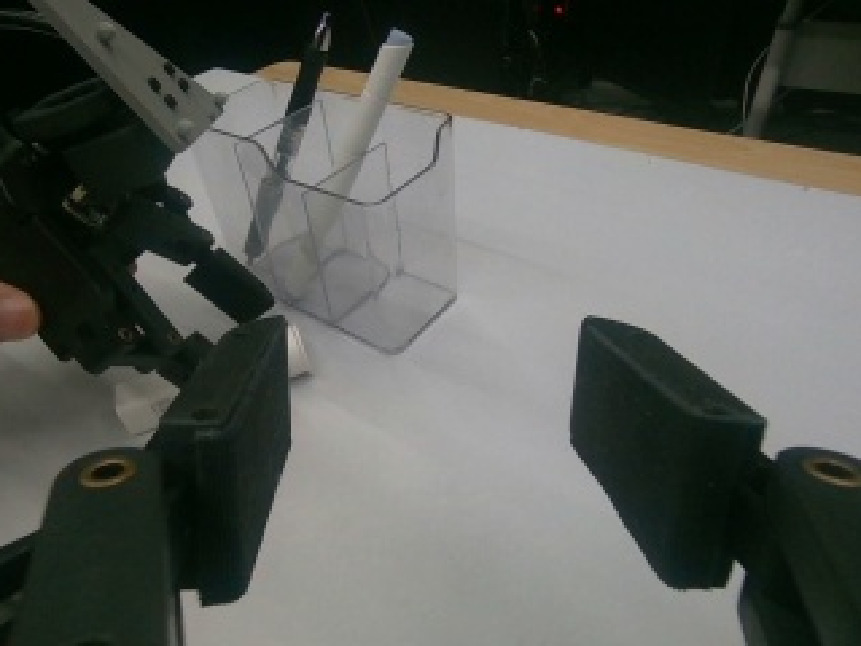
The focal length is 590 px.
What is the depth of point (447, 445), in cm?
25.0
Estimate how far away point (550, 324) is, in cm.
29.9
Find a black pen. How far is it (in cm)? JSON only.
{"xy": [297, 114], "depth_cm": 29.7}
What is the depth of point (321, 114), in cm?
30.5
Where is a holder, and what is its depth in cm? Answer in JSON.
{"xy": [348, 251], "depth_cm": 26.3}
